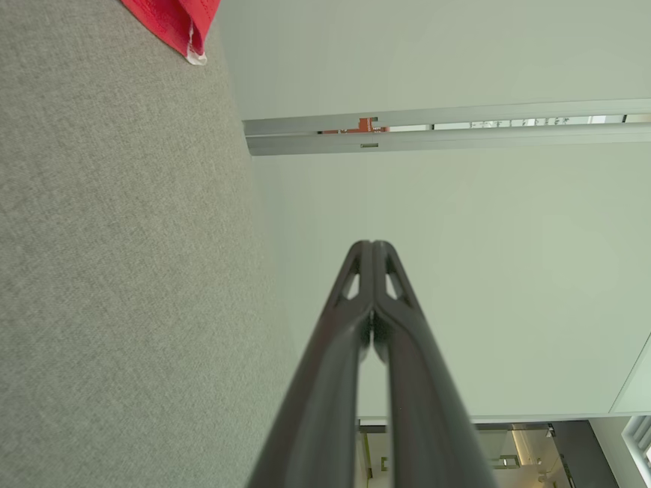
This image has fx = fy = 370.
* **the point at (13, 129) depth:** 151 mm.
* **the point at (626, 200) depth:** 698 mm.
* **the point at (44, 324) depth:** 166 mm.
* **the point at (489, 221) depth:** 768 mm.
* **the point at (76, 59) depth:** 179 mm.
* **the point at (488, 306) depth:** 900 mm.
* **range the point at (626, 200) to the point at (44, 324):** 929 mm.
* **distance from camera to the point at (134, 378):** 217 mm.
